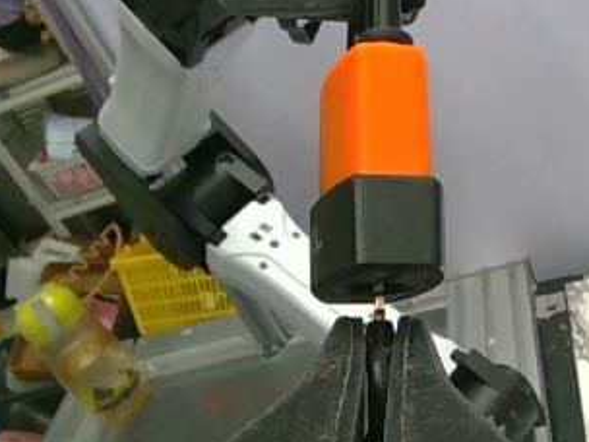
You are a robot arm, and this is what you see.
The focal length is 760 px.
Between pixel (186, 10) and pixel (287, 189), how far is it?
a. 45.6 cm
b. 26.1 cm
a. 45.6 cm
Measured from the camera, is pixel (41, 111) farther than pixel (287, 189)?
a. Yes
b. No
a. Yes
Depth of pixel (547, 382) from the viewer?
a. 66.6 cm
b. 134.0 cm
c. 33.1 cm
a. 66.6 cm
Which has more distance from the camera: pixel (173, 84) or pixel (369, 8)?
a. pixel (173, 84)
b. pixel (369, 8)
a. pixel (173, 84)
